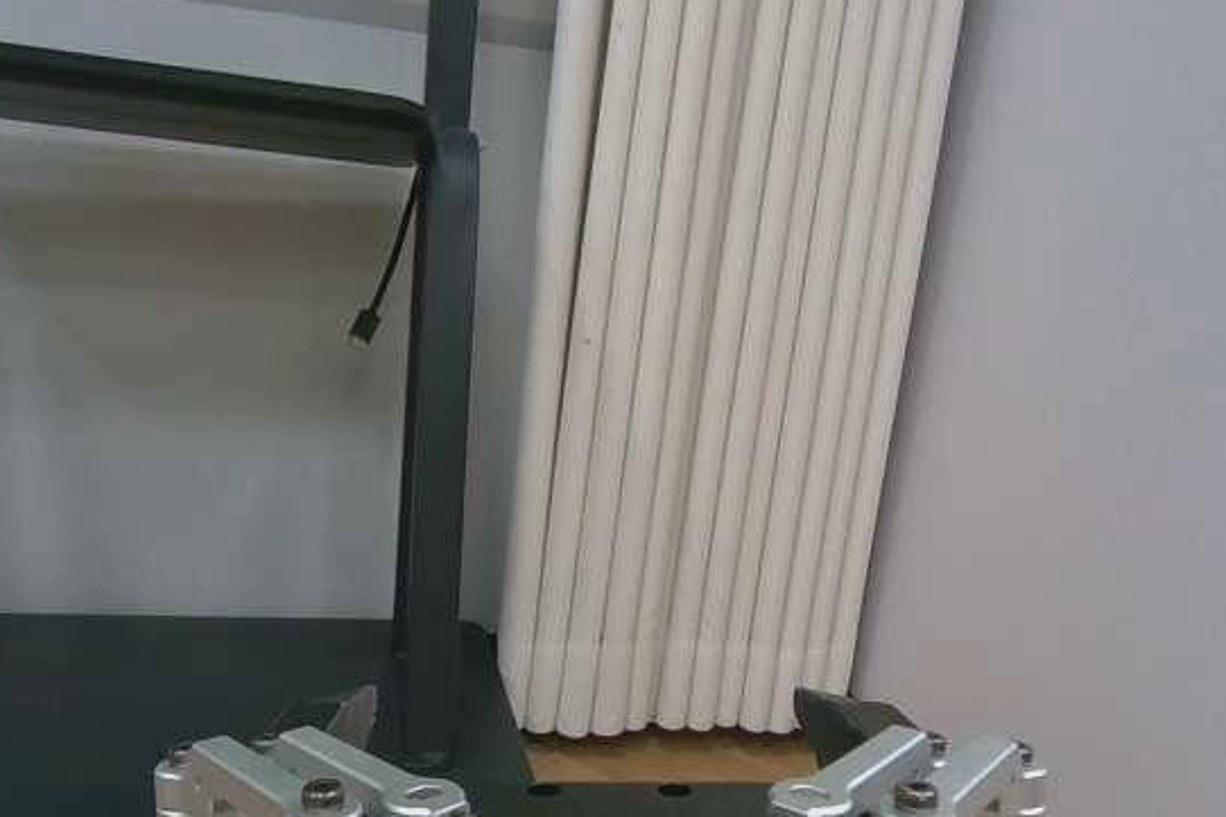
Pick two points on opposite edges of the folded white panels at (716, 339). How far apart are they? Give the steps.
Physical size: about 36.3 cm
Endpoints: (535, 323), (903, 357)
Size in pixels = sqrt((903 - 535)^2 + (357 - 323)^2) = 370 px
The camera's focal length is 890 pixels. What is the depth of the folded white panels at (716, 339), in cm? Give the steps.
Distance from the camera = focal length * physical size / size in pixels = 890 * 36.3 / 370 = 87.3 cm
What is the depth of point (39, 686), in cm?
76.8
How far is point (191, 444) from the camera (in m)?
0.924
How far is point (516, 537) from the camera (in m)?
0.867
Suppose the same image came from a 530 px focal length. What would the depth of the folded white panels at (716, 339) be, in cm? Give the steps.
Distance from the camera = focal length * physical size / size in pixels = 530 * 36.3 / 370 = 52.0 cm
